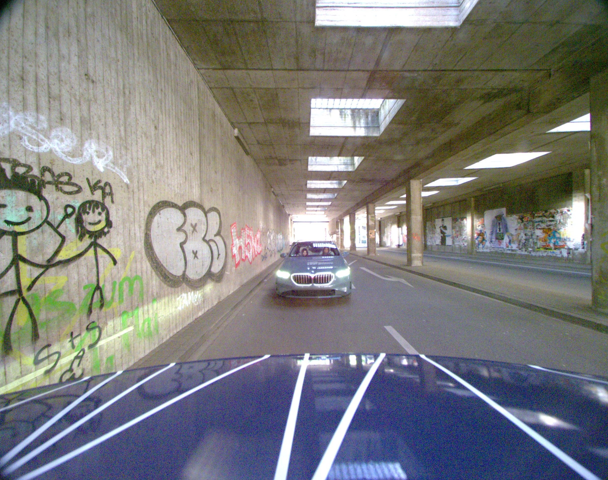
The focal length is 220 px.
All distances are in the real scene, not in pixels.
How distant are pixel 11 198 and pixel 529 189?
19387 mm

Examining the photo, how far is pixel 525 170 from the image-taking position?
1141cm

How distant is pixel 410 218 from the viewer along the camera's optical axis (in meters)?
10.5

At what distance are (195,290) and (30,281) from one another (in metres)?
2.72

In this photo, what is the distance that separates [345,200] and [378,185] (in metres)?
5.45

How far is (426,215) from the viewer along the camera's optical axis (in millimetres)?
24458

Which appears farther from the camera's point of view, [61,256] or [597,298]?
[597,298]

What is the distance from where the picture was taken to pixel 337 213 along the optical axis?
93.8 feet

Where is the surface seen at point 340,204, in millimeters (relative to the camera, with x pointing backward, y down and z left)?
(-20898, -3358, -3458)

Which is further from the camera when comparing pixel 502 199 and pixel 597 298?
pixel 502 199

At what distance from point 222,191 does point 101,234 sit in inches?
145

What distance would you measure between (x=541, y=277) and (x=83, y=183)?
12.9 meters

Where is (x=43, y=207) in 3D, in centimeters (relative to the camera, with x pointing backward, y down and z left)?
(-187, -27, 213)

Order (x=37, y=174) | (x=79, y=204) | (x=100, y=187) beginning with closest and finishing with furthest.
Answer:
(x=37, y=174) < (x=79, y=204) < (x=100, y=187)

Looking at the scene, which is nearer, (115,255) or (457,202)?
(115,255)

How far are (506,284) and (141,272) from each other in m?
9.72

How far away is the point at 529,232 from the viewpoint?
43.0 feet

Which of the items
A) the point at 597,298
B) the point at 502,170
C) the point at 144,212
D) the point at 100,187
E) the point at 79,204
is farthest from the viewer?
the point at 502,170

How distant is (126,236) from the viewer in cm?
271

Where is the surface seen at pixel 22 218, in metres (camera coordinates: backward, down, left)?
(-1.74, -0.16, 2.14)

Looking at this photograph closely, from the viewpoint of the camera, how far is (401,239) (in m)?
31.2

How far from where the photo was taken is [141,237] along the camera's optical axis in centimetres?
296

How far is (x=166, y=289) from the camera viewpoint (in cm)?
344
